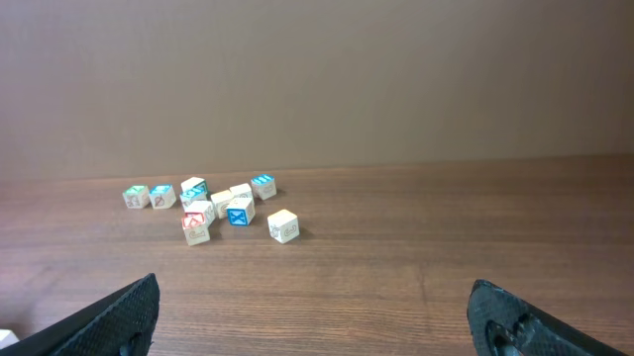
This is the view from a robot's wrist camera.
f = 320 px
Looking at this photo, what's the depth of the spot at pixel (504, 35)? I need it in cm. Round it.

50cm.

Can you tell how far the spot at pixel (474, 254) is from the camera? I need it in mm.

367mm.

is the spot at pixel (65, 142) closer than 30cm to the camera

No.

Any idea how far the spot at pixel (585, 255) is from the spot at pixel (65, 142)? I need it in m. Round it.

0.90m.

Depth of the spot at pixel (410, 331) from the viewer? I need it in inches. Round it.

11in.

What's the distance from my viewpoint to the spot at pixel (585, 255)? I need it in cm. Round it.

35cm.

